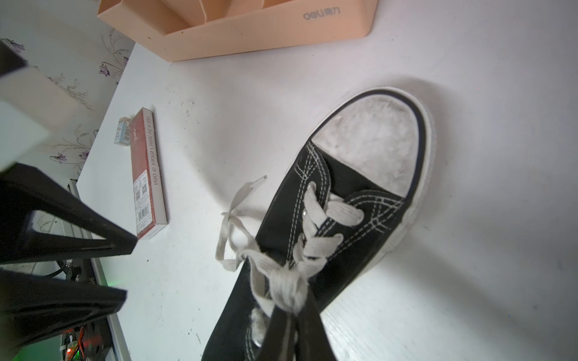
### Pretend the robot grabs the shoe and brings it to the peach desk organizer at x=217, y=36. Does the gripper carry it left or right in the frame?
left

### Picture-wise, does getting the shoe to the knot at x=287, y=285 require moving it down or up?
down

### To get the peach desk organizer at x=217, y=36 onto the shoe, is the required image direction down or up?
down

